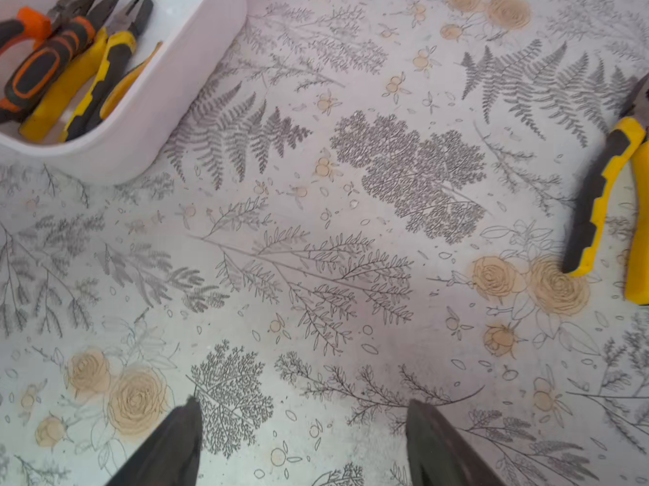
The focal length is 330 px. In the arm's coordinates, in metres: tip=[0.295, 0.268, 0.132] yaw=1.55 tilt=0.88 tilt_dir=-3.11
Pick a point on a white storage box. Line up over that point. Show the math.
White storage box: at (169, 86)
Where the gripper would land: (311, 410)
Gap right in the image ≈ -0.104 m
Gap up in the image ≈ 0.203 m
Image right, in the arm's axes = (cos(yaw), sin(yaw)) = (cos(1.55), sin(1.55)) = (0.021, 1.000)
Image up, in the arm's axes = (-sin(yaw), cos(yaw)) = (-1.000, 0.021)
Move = gap right · image right + gap up · image up = -0.104 · (0.021, 1.000) + 0.203 · (-1.000, 0.021) = (-0.205, -0.100) m
Target = tip + move = (0.295, 0.268) + (-0.205, -0.100) = (0.090, 0.168) m
Length of the move = √((-0.205)² + (-0.100)²) = 0.228 m
Lined up to begin with (within 0.02 m)? 0.228 ≥ 0.02, so no
